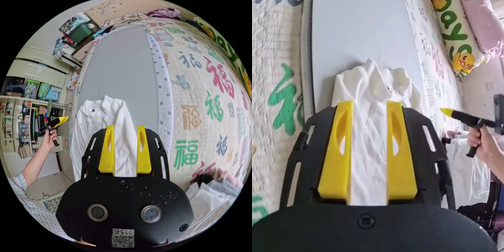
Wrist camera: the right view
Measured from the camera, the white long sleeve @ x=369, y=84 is 33.0 cm away.
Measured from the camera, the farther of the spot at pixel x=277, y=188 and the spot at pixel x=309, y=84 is the spot at pixel x=309, y=84.
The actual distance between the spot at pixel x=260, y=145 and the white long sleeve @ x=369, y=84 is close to 24.2 cm.
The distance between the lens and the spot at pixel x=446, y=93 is 102.4 cm.
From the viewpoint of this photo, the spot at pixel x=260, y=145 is 19.4 cm away.
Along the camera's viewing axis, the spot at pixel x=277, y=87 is 21.3 cm out.
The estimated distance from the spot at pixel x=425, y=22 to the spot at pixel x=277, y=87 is 103.4 cm.
